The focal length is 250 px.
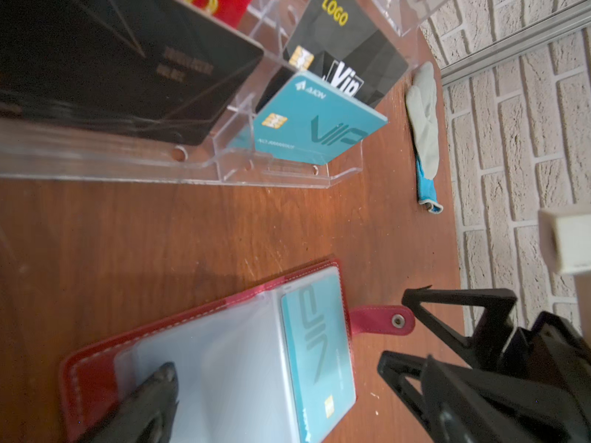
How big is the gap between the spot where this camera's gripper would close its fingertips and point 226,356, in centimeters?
3.6

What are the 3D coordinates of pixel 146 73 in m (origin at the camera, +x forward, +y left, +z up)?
(0.077, 0.044, 0.041)

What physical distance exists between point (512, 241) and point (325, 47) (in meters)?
0.644

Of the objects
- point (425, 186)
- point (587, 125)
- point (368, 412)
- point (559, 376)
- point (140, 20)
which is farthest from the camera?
point (587, 125)

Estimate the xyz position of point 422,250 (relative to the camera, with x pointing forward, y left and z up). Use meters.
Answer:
(0.365, -0.190, -0.042)

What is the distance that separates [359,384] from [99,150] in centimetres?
22.6

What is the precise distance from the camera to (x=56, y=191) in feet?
0.271

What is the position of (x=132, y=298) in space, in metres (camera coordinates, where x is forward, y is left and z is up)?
(0.093, 0.061, -0.027)

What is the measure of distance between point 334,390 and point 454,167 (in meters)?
0.647

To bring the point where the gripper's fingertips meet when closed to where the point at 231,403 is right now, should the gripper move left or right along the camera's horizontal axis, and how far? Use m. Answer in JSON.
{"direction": "left", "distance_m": 0.030}

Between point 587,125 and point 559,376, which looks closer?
point 559,376

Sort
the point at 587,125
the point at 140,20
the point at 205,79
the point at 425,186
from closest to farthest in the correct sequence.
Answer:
1. the point at 140,20
2. the point at 205,79
3. the point at 425,186
4. the point at 587,125

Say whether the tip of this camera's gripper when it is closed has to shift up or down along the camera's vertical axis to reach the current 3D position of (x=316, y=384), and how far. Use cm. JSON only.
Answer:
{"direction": "down", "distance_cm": 3.9}

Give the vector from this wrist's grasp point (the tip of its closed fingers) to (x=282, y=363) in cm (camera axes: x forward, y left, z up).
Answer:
(3.9, 0.9, -1.7)

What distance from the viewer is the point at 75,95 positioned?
0.249 ft

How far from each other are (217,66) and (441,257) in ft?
1.565

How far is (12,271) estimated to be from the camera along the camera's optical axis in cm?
7.3

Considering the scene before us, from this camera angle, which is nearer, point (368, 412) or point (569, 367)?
point (569, 367)

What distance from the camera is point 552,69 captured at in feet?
1.695

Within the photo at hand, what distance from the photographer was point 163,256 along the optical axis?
0.103 meters

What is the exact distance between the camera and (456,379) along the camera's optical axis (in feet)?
0.254

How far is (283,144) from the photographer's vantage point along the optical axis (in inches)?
5.47

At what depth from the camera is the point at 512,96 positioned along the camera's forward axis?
557 mm

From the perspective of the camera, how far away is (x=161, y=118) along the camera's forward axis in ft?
0.307

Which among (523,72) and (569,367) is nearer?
(569,367)

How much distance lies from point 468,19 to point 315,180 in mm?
590

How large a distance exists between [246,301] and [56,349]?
68 mm
